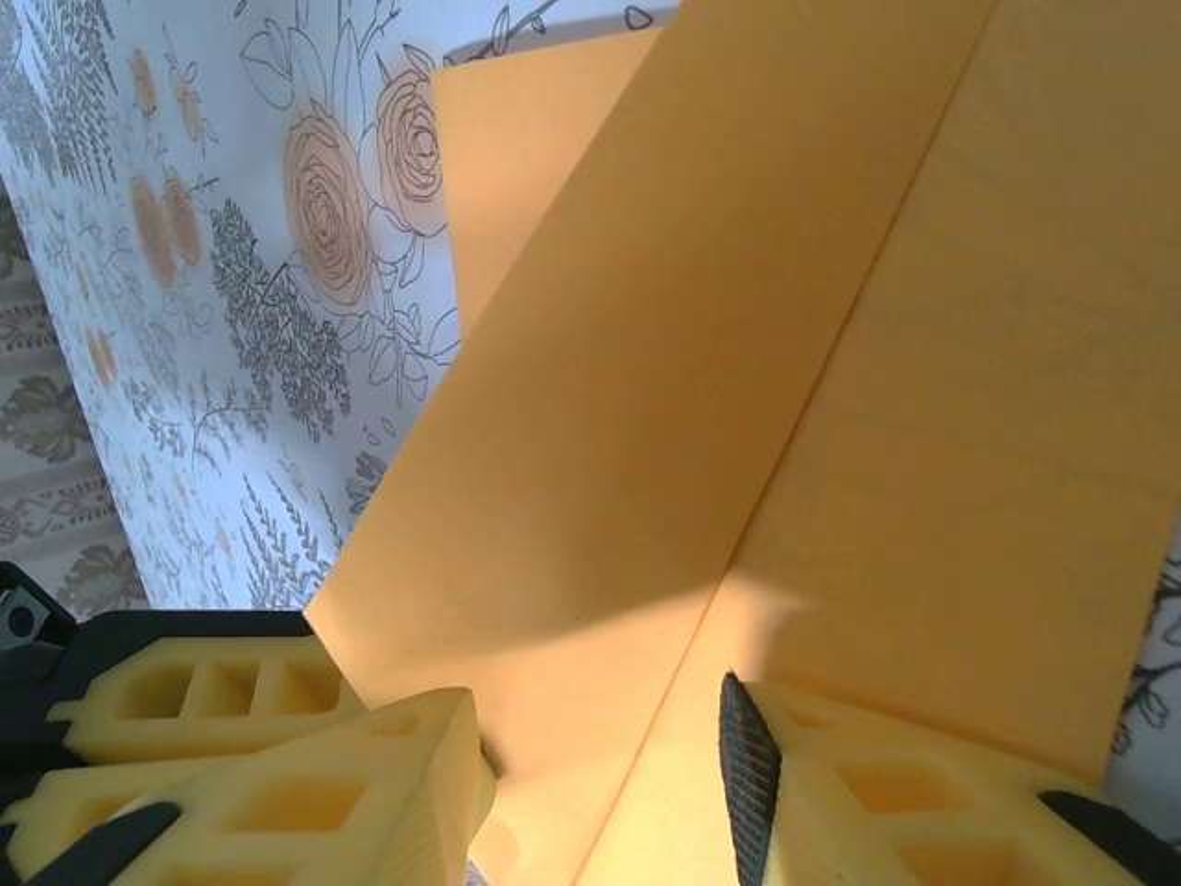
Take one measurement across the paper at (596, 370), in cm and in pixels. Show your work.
Actual size ≈ 3.8 cm
Edges: (483, 316), (775, 457)
Size in the image = sqrt((775 - 483)^2 + (457 - 316)^2) = 324 px
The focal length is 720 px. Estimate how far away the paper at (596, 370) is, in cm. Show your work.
Distance = focal length * actual size / size in the image = 720 * 3.8 / 324 = 8.4 cm
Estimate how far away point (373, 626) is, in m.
0.096
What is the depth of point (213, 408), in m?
0.264
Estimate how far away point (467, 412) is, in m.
0.086
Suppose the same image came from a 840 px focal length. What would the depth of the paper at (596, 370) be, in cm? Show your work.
Distance = focal length * actual size / size in the image = 840 * 3.8 / 324 = 9.9 cm
